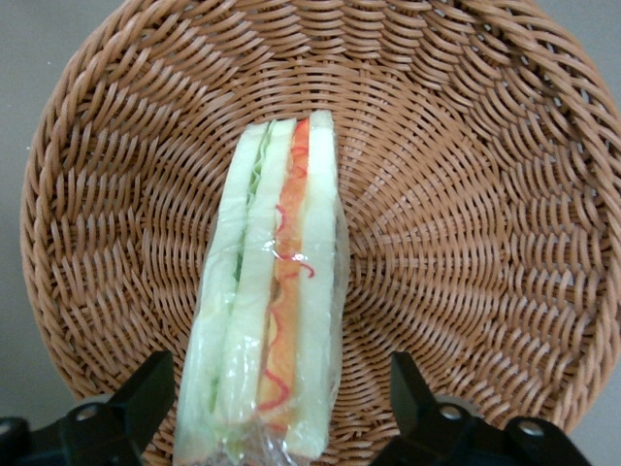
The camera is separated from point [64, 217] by 19.3 cm.
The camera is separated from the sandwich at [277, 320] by 13.0 cm.
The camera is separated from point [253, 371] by 12.2 cm.
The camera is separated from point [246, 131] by 19.0 cm.
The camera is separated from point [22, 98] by 22.7 cm.
